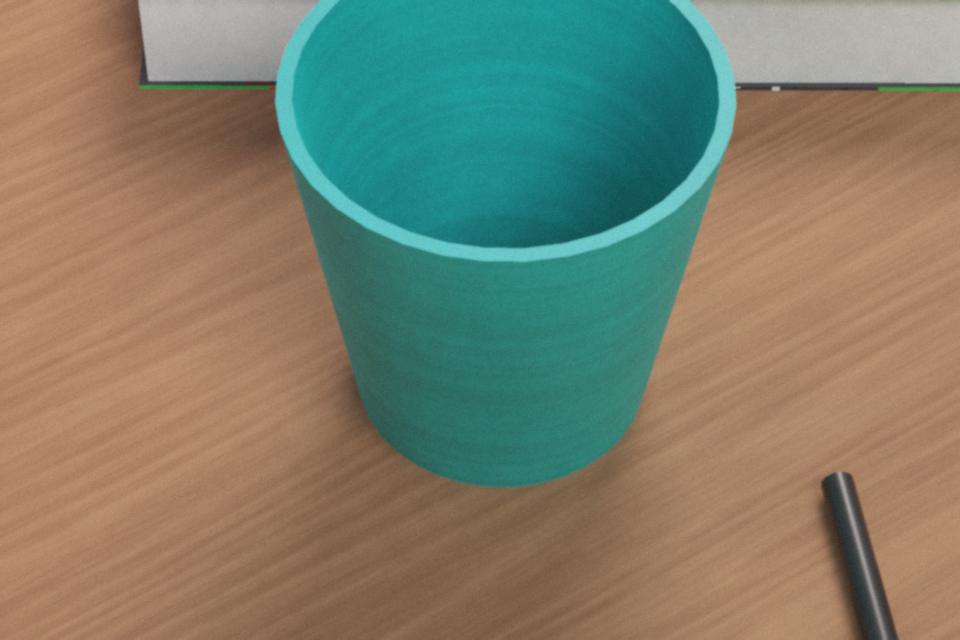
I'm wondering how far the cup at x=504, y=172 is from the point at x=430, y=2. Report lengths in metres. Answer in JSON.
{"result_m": 0.046}

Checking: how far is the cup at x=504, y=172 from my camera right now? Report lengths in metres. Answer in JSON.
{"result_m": 0.563}

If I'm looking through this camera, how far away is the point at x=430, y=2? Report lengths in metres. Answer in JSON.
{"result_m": 0.533}

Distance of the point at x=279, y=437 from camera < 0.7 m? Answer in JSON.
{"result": true}

